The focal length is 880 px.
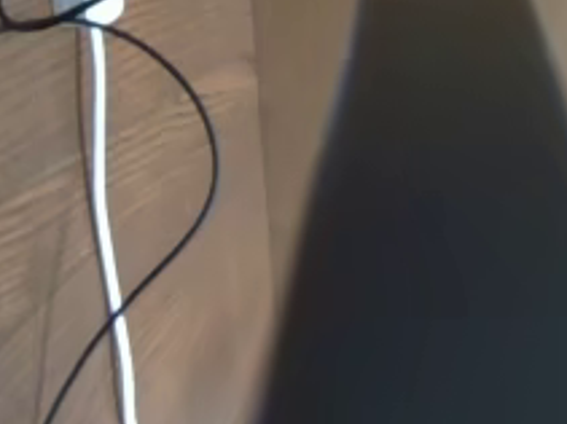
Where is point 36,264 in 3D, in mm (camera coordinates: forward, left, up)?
(567, 151, -31)

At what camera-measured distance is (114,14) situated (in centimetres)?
63.1

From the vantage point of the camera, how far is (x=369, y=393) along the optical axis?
5.6cm

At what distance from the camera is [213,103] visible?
901 millimetres

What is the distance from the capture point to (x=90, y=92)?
24.79 inches

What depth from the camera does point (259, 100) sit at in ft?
3.476

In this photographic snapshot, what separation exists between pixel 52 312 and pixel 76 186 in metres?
0.086

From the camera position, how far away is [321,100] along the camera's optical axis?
3.436 ft

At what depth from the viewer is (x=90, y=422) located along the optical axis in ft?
2.126

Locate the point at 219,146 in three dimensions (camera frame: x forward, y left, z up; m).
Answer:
(0.907, 0.064, 0.069)

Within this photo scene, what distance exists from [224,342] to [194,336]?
0.086 m

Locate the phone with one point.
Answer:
(460, 245)

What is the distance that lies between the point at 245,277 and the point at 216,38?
0.273 metres

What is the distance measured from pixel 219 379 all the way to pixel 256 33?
1.318 ft

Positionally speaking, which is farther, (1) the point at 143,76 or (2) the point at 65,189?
(1) the point at 143,76

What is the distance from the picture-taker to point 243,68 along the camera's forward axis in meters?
0.996
